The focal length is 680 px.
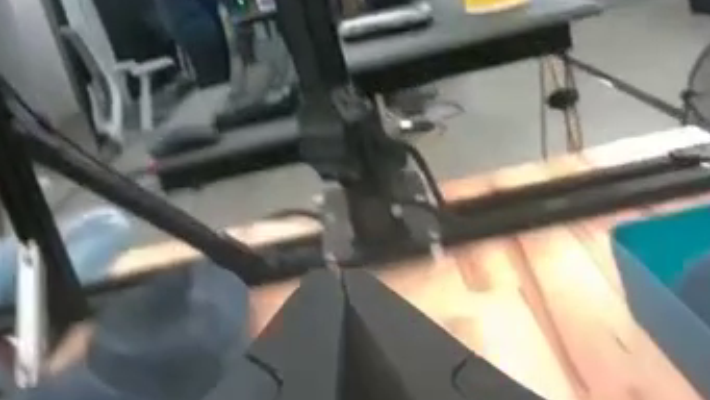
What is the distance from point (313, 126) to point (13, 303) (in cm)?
44.2

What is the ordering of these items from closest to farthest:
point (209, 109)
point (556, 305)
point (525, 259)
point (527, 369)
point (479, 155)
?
point (527, 369) < point (556, 305) < point (525, 259) < point (209, 109) < point (479, 155)

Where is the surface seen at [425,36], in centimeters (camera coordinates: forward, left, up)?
(107.6, -10.8, 25.7)

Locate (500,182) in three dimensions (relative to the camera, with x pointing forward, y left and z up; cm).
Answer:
(83.3, -17.1, 2.2)

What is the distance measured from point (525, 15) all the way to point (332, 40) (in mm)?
480

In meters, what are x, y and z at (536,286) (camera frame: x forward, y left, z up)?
(0.616, -0.156, -0.075)

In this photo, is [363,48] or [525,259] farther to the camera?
[363,48]

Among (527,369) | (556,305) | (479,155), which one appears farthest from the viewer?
(479,155)

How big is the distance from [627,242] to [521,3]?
0.664 m

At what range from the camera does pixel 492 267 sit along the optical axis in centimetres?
66.2

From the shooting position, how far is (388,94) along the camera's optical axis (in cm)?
104.5

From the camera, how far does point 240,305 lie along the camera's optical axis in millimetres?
588

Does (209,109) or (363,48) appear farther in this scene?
(209,109)

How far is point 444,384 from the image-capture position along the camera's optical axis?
0.070 meters

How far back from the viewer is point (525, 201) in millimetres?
744

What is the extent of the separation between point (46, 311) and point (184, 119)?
0.559 m

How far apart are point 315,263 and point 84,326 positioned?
0.272 m

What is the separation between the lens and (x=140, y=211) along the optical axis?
70.3 centimetres

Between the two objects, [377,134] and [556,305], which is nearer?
[556,305]

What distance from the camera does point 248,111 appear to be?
1149mm

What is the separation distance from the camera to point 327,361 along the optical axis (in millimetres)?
73

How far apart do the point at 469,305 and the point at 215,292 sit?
0.736ft

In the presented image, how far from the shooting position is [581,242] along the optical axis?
667mm
